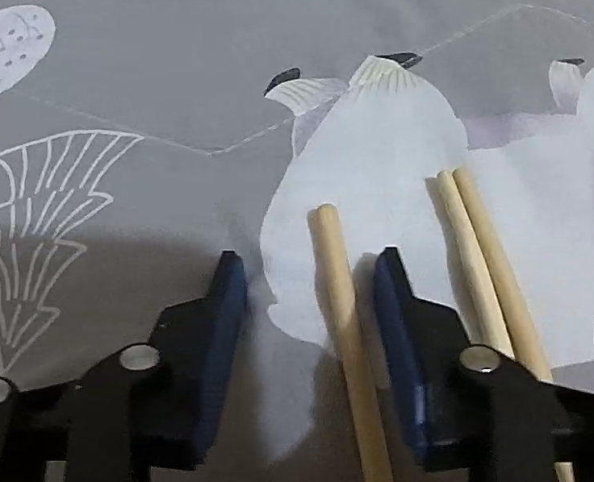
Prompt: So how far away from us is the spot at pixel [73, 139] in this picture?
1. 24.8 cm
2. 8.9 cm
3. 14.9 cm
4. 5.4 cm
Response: 3.

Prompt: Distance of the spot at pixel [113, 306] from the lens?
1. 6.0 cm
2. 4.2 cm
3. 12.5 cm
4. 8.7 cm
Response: 3.

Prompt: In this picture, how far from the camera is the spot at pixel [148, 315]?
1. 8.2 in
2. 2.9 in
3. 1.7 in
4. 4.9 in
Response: 4.

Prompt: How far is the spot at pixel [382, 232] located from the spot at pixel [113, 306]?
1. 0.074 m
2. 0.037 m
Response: 1.

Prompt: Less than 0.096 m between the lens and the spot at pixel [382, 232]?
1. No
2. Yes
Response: 1.

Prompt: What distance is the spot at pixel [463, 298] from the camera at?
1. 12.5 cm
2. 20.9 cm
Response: 1.

